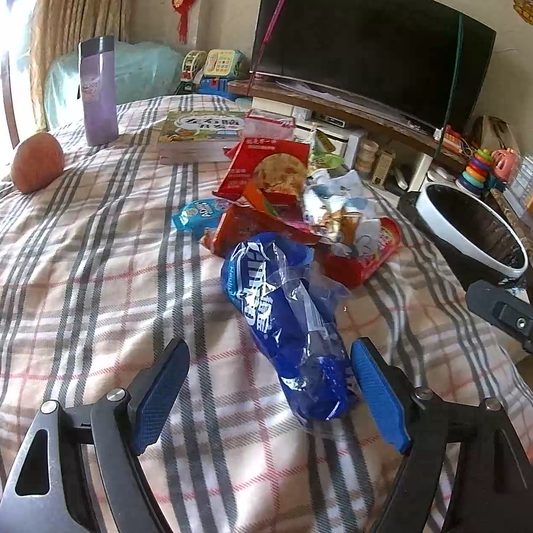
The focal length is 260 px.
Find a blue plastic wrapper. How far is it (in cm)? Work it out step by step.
Pixel: (288, 322)
Opposite edges: (257, 348), (333, 305)
Span in pixels = sqrt((333 - 257)^2 + (348 - 305)^2) = 87 px
Actual span ≈ 4.1 cm
Depth = focal length * actual span / span in pixels = 260 * 4.1 / 87 = 12.3 cm
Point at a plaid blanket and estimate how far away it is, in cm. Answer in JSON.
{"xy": [56, 300], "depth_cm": 14.5}
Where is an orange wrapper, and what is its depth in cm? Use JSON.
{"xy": [254, 224], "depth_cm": 16.7}
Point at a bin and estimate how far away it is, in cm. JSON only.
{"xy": [474, 233], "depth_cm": 35.9}
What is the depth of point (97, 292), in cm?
15.8
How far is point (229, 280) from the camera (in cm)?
13.9
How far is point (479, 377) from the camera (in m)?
0.146
